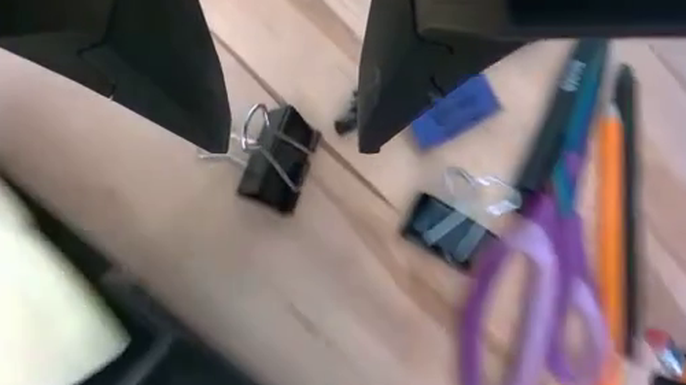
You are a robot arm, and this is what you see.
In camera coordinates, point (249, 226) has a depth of 15.7 cm.
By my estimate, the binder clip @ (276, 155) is 15.5 cm from the camera.
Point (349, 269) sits 16.7 cm from the camera.
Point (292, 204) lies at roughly 16.0 cm from the camera.
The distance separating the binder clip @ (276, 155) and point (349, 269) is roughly 5.0 cm.
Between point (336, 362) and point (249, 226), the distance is 5.8 cm.
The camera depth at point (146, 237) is 14.4 cm.
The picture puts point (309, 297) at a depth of 16.0 cm.
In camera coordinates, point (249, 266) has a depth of 15.4 cm.
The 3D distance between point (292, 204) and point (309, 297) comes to 3.4 cm.
